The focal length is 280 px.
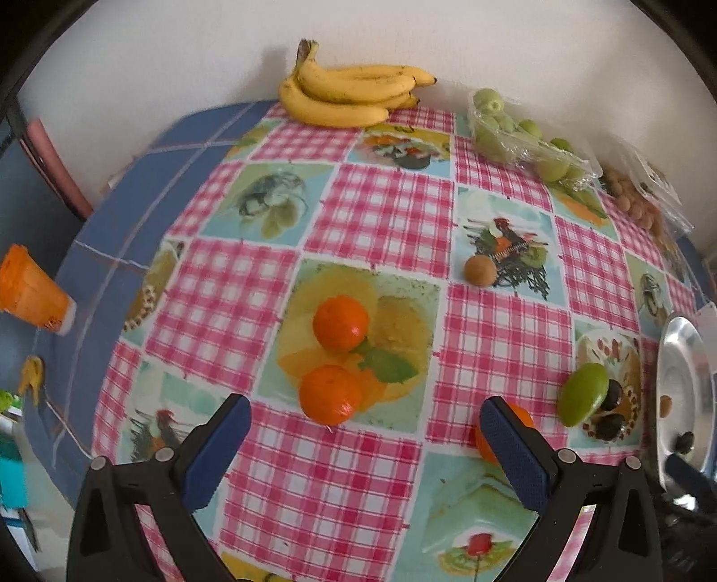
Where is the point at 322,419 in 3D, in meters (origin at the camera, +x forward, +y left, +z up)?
(0.151, 0.024, -0.061)

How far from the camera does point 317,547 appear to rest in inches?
5.25

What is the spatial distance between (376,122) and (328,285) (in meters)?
0.241

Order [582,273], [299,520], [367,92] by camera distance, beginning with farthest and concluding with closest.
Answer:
1. [367,92]
2. [582,273]
3. [299,520]

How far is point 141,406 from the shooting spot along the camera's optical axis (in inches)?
6.62

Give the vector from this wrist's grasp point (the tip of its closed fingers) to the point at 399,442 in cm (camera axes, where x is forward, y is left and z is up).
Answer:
(3.4, -2.4, -4.9)

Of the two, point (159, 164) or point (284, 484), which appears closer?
point (284, 484)

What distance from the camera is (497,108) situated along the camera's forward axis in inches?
9.92

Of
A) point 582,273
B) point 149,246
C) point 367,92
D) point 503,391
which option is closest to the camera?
point 503,391

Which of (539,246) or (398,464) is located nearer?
(398,464)

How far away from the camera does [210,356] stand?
18.8 cm

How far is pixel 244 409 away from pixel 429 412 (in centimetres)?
12.2

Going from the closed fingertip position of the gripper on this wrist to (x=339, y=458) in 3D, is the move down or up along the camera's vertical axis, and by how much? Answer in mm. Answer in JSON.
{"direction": "down", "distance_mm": 58}

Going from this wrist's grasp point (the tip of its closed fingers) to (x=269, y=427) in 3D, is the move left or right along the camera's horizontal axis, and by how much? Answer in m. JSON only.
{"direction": "left", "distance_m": 0.063}

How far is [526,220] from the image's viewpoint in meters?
0.238

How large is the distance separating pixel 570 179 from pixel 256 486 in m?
0.445

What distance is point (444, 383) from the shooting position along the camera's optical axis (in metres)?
0.180

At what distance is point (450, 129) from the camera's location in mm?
310

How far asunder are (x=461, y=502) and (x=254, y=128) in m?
0.495

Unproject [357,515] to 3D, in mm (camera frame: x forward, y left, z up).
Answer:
(144, 4, -130)

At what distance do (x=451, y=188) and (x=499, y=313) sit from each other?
139 millimetres

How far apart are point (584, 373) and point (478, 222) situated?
0.164 m

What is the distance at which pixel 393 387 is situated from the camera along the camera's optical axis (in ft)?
0.590

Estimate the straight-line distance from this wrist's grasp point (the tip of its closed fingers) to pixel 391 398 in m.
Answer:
0.054

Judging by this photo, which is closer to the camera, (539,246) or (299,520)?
(299,520)

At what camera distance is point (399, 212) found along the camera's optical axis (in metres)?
0.239

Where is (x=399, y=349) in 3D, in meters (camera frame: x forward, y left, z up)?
(0.190, -0.026, -0.024)
